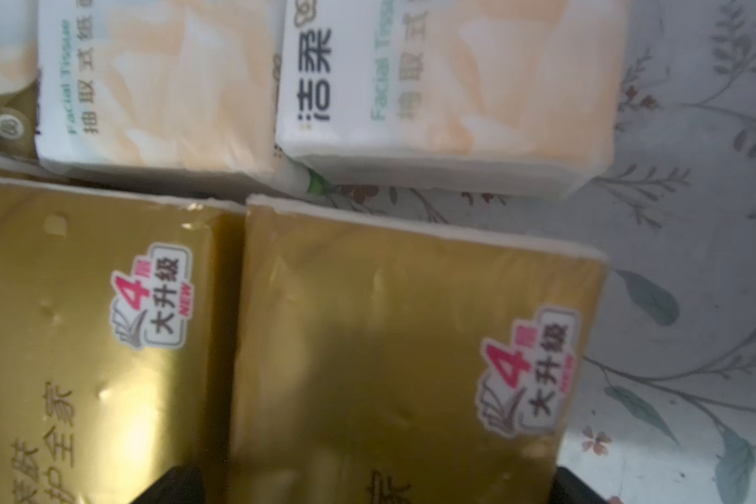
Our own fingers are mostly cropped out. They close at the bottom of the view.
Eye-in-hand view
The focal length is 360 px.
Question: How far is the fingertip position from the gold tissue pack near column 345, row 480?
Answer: 0.7 inches

